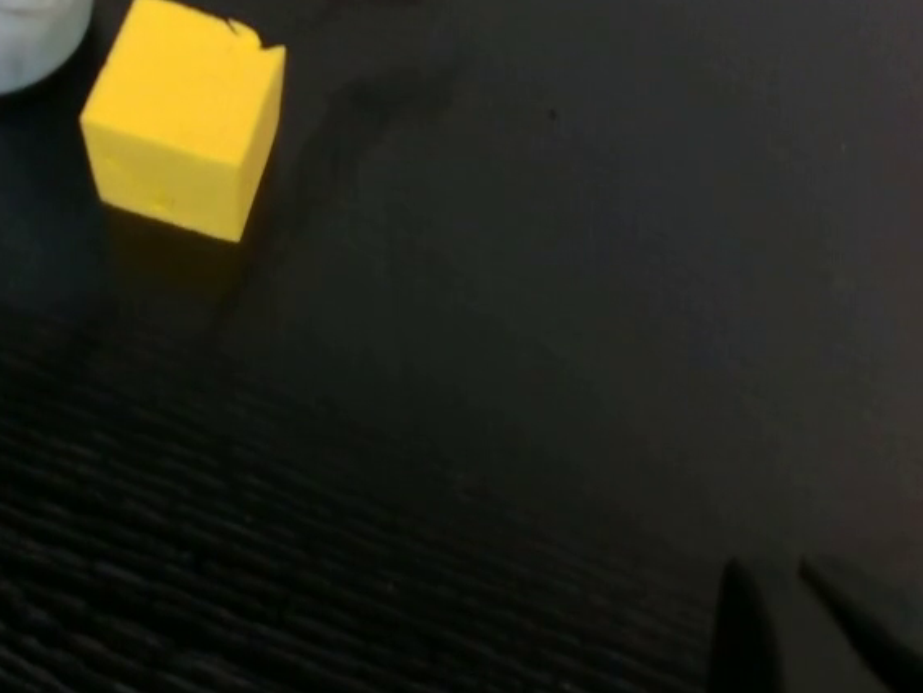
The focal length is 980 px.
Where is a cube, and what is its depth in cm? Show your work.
Position in the image: (183, 115)
Opposite edges: (148, 217), (214, 16)
Size in pixels = √((214 − 148)² + (217 − 16)²) = 212 px
Actual size ≈ 5.0 cm
Distance = focal length × actual size ÷ size in pixels = 980 × 5.0 ÷ 212 = 23.1 cm
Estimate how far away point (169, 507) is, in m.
0.220
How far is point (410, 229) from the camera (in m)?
0.260
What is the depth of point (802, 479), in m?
0.257
